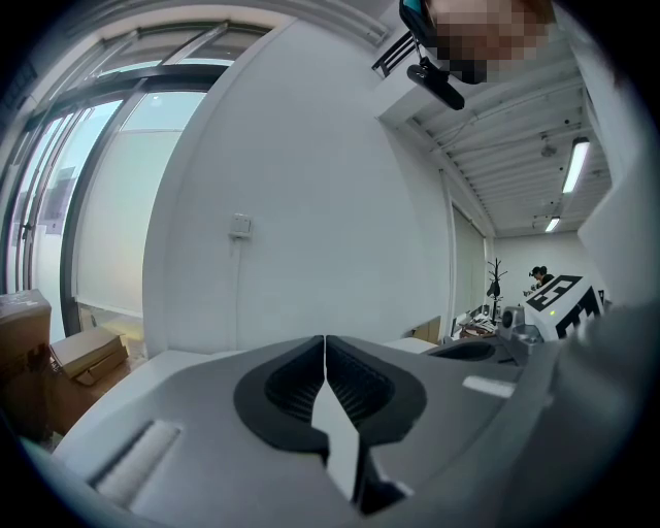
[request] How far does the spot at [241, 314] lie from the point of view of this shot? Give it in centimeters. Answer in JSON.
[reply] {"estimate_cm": 54.4}
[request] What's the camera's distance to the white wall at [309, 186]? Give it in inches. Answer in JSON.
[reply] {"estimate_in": 27.7}
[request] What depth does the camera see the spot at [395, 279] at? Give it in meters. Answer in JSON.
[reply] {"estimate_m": 0.946}
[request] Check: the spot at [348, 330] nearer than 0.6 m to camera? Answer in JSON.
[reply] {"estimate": false}
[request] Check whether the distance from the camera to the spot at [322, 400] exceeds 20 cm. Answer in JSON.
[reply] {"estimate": true}
